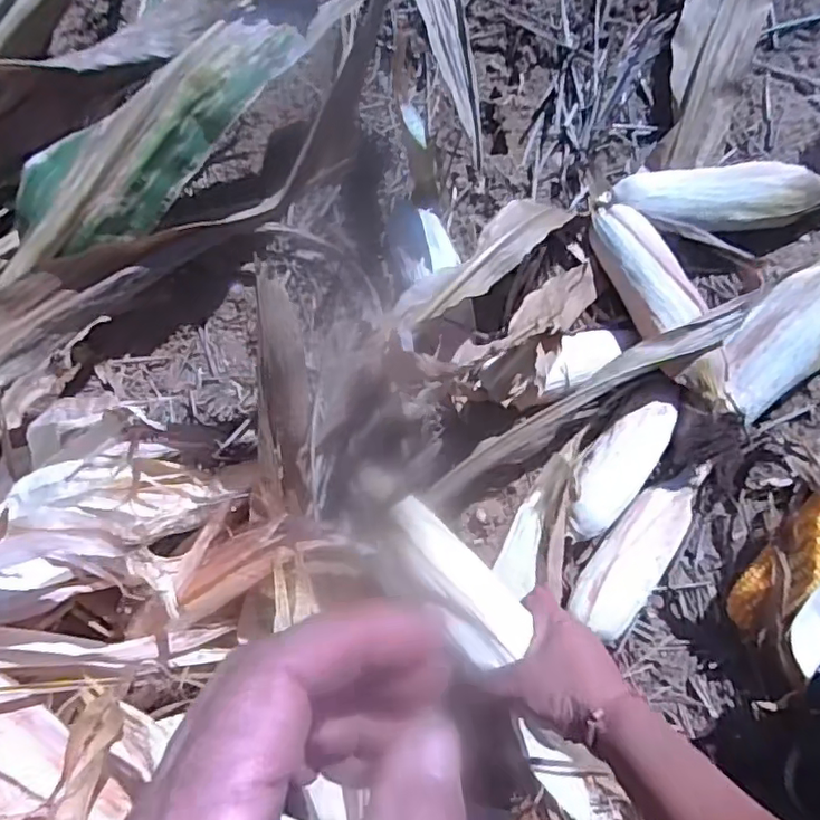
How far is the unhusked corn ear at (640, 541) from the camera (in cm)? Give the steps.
Edge pixels: (707, 461), (598, 636)
True span ≈ 18.8 cm
Span in the image = √((707 − 598)² + (636 − 461)²) = 206 px
Focal length ≈ 660 px
Distance = focal length × true span / span in the image = 660 × 18.8 / 206 = 60.2 cm
